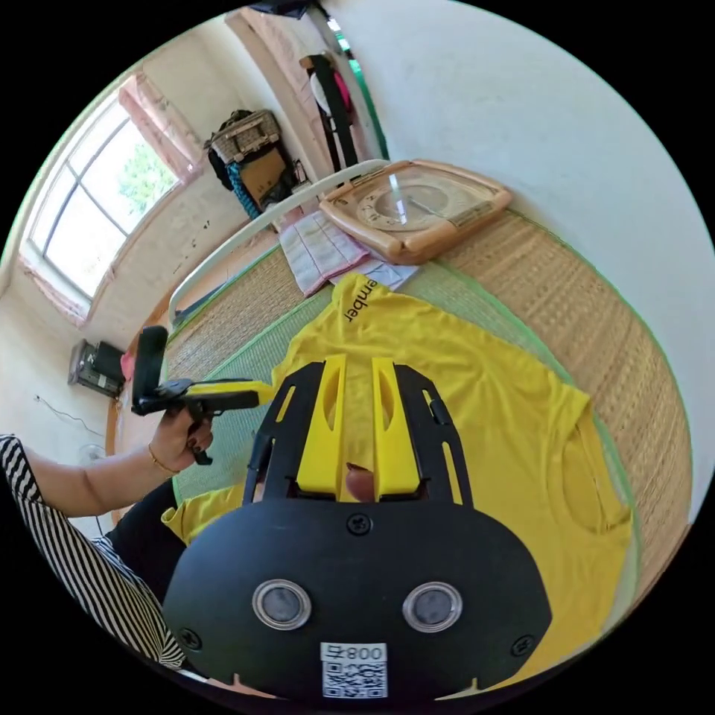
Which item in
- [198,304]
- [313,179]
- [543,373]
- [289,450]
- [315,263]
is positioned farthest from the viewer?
[313,179]

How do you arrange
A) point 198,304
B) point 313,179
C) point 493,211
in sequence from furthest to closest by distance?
point 313,179, point 198,304, point 493,211

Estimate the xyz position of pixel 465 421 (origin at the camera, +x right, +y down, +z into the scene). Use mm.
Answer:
(154, 85, 277)

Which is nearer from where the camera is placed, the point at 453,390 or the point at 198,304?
the point at 453,390

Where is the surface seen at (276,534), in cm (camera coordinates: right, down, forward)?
(-2.1, 4.4, 4.0)

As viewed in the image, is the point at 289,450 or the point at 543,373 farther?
the point at 543,373

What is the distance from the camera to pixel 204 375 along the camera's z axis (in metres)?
0.49

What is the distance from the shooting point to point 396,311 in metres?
0.37

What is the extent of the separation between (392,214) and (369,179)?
0.23 metres

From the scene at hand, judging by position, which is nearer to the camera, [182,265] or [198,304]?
[198,304]

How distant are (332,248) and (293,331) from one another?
0.25 meters

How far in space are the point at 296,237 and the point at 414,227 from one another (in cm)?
36.7

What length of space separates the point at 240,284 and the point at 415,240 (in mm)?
557

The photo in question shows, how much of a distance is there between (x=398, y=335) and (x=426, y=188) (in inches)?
20.30

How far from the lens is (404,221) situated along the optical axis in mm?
443

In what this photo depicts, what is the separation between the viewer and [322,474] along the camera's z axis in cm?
6.1

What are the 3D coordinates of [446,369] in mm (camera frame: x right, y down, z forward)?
(134, 11, 309)

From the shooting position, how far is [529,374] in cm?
26.4

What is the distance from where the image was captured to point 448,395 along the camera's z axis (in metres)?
0.29

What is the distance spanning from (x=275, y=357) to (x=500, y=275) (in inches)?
20.11

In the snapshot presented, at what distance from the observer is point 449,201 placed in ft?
1.42

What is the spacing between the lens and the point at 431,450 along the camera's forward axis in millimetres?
69

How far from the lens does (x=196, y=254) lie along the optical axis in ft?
7.00
